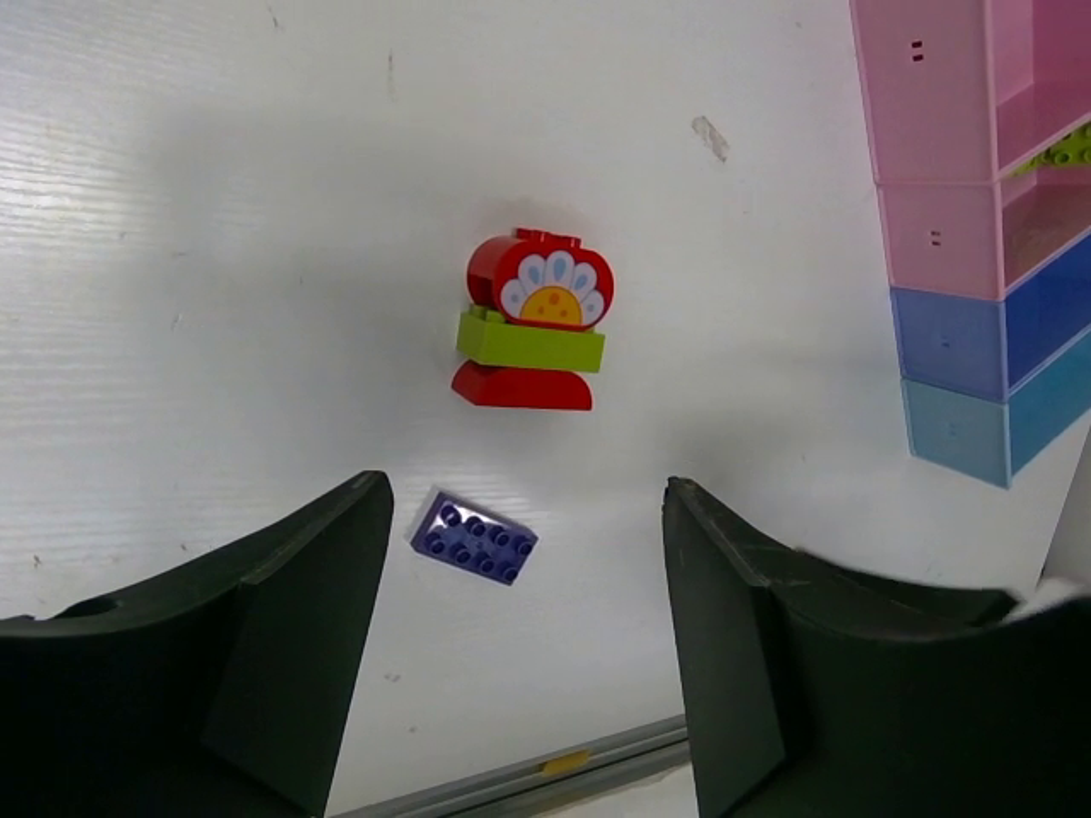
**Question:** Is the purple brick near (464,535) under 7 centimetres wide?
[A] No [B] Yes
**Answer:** B

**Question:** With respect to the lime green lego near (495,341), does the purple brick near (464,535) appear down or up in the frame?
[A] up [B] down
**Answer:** B

